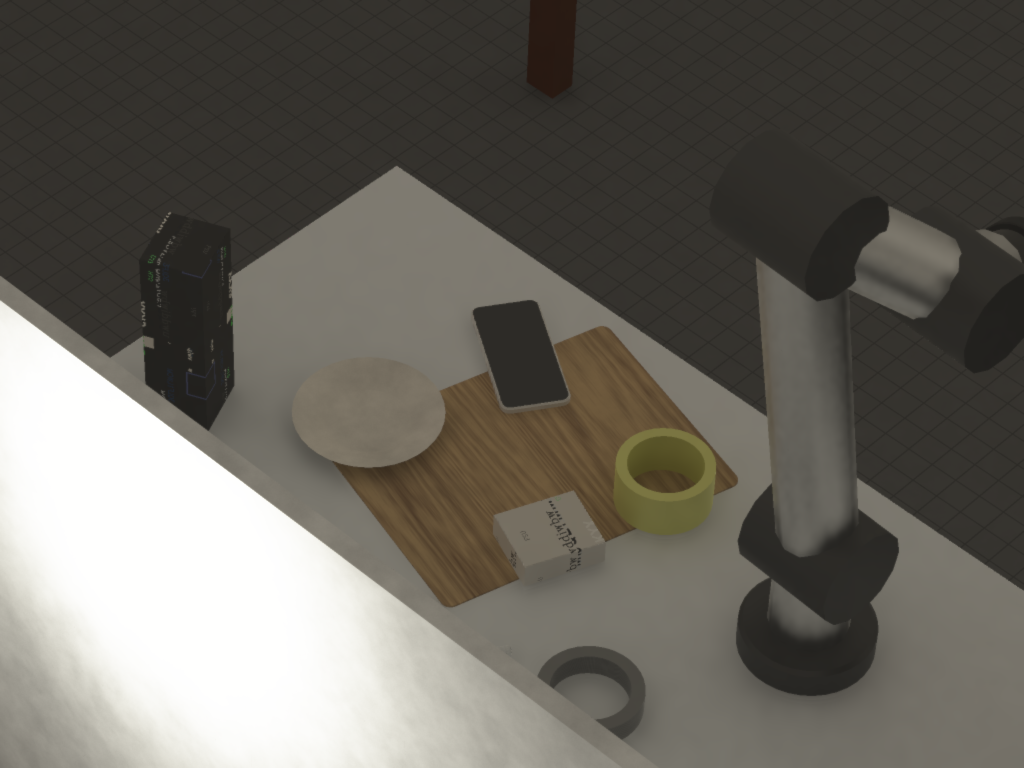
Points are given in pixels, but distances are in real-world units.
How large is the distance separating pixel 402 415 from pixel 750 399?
3.681 feet

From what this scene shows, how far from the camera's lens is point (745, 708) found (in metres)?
3.605

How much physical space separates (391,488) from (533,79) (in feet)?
5.229

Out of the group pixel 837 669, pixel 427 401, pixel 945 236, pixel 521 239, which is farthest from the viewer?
pixel 521 239

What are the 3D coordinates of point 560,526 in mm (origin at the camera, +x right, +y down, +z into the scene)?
(46, 137, 3717)

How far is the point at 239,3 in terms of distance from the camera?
5.402 m

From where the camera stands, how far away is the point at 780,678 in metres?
3.605

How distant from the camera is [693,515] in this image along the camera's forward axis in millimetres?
3744

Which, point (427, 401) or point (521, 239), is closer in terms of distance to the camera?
point (427, 401)

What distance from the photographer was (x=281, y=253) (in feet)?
13.169

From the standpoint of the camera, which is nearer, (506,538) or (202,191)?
(506,538)

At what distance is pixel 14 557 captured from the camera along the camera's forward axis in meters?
3.555

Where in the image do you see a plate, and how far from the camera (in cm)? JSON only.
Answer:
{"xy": [368, 412], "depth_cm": 384.9}

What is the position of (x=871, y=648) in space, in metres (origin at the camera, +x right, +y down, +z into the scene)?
(0.335, 0.247, 3.619)

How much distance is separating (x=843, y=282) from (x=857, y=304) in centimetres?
183.7

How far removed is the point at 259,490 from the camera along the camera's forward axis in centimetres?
316.4

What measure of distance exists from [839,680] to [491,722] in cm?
61.5

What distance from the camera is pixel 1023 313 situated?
327.5cm
